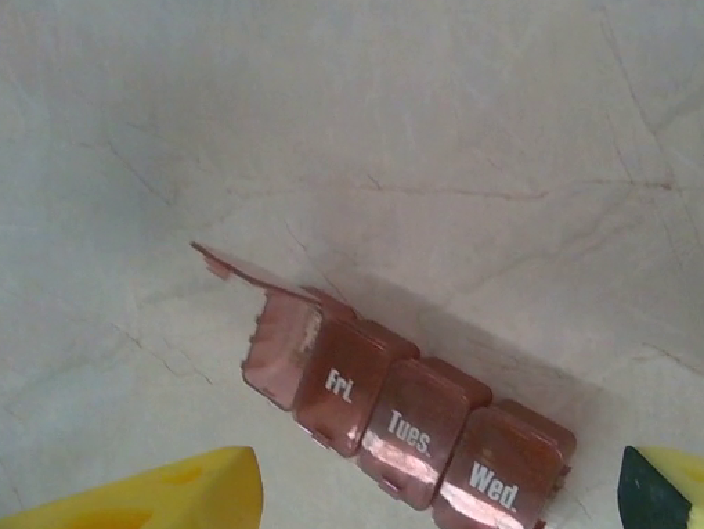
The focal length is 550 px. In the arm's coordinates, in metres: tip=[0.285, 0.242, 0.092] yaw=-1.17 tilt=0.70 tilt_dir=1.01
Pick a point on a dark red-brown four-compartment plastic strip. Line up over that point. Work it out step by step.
Dark red-brown four-compartment plastic strip: at (461, 454)
Spot straight below the gripper: (541, 415)
Error right in the picture ≈ -0.022 m
Error up in the picture ≈ -0.010 m
Picture right, in the arm's axes = (cos(yaw), sin(yaw)) = (cos(-1.17), sin(-1.17)) = (0.390, -0.921)
Picture up, in the arm's axes = (-sin(yaw), cos(yaw)) = (0.921, 0.390)
Move = error right × picture right + error up × picture up = -0.022 × (0.390, -0.921) + (-0.010) × (0.921, 0.390) = (-0.018, 0.016) m
New position = tip + move = (0.285, 0.242) + (-0.018, 0.016) = (0.267, 0.258) m
Length of the move = √((-0.018)² + 0.016²) = 0.024 m
Lined up before the move (within 0.02 m)? 0.024 ≥ 0.02, so no
